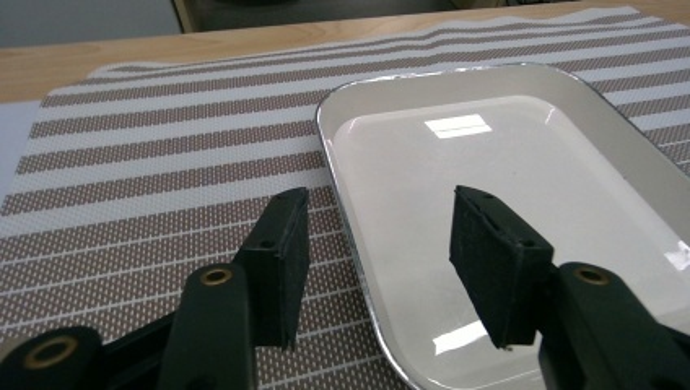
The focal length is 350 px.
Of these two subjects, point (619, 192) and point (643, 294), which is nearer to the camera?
point (643, 294)

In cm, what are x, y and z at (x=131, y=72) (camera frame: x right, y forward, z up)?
(-13.6, 22.1, 7.8)

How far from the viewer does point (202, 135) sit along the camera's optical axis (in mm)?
178

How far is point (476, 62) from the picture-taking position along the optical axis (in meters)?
0.230

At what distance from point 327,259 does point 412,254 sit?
0.034 m

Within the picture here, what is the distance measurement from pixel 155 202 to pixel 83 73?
153 millimetres

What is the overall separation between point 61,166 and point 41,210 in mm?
25

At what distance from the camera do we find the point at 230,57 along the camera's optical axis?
9.88 inches

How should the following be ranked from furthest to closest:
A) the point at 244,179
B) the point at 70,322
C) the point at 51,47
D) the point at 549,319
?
the point at 51,47
the point at 244,179
the point at 70,322
the point at 549,319

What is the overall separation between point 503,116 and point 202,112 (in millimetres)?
165

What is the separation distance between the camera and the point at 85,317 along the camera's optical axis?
122mm

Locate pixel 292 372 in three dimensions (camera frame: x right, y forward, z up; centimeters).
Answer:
(-1.8, 11.4, -5.8)

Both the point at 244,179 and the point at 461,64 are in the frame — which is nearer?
the point at 244,179

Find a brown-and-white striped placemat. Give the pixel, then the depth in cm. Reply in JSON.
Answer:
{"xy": [163, 163], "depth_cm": 16.5}

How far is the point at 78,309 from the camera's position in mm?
123

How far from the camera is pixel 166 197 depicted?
15.4cm

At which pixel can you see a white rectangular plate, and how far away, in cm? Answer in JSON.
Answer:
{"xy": [503, 147], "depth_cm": 18.2}

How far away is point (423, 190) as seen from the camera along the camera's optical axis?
16.2 centimetres

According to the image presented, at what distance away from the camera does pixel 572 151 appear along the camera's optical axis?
0.183 metres
